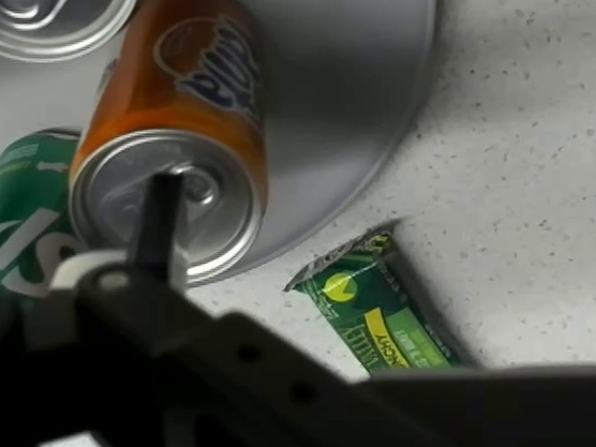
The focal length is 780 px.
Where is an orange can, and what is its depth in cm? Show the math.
Location: (179, 110)
Endpoints: (99, 98), (265, 155)
Apparent span = sqrt((265 - 99)^2 + (155 - 98)^2) = 176 px
Actual span ≈ 5.2 cm
Distance = focal length * actual span / apparent span = 780 * 5.2 / 176 = 23.0 cm
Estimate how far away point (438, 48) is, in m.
0.310
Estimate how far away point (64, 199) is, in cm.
29.2
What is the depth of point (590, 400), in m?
0.089
